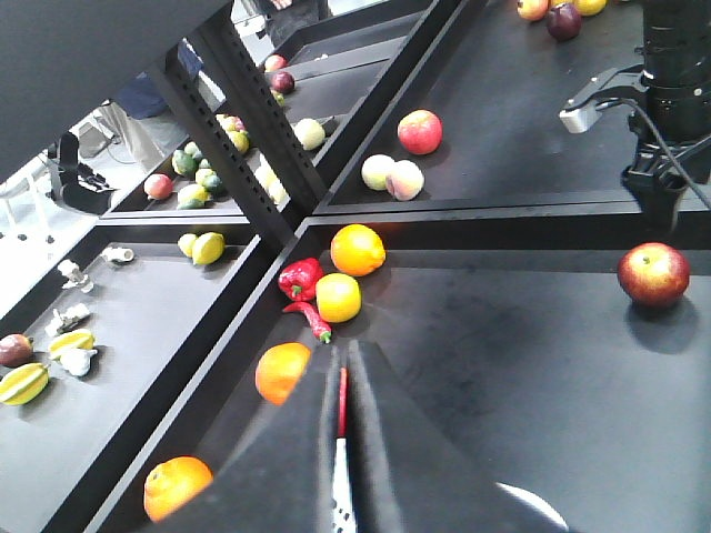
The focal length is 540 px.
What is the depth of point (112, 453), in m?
0.854
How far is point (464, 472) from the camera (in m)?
0.070
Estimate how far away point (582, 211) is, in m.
0.758
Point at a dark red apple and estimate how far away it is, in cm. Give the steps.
Location: (157, 185)
Endpoints: (143, 186), (172, 186)
Span in the image = 172 - 143 = 29 px
Actual span ~ 8.1 cm
Depth = focal length * actual span / span in the image = 540 * 8.1 / 29 = 150.8 cm
